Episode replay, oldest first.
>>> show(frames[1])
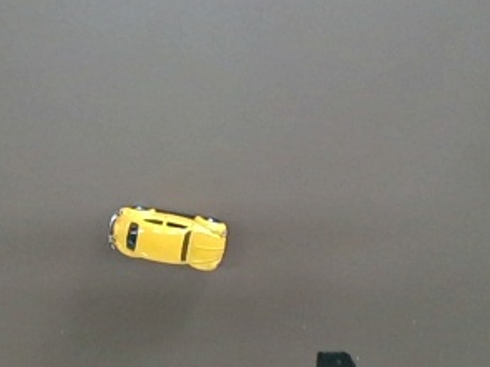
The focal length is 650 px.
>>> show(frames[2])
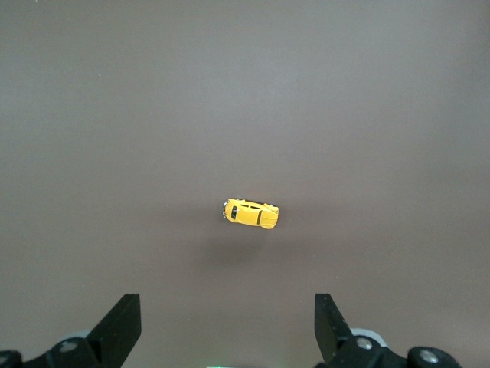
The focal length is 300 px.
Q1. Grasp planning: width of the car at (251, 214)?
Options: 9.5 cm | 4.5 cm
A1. 4.5 cm

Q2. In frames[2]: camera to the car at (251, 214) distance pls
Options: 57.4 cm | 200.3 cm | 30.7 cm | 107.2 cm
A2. 57.4 cm

